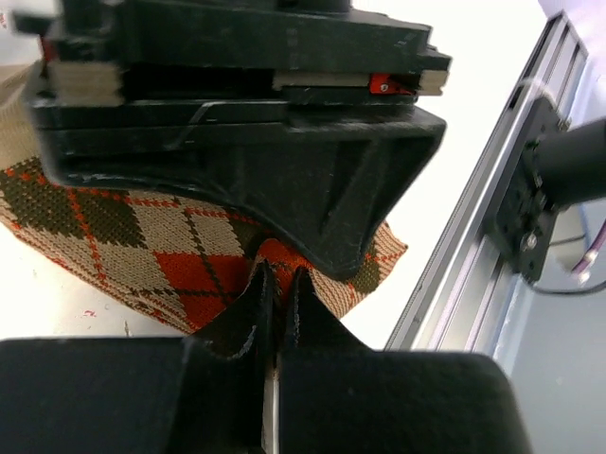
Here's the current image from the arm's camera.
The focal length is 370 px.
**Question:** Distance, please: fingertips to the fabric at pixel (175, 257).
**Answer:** roughly 4.3 cm

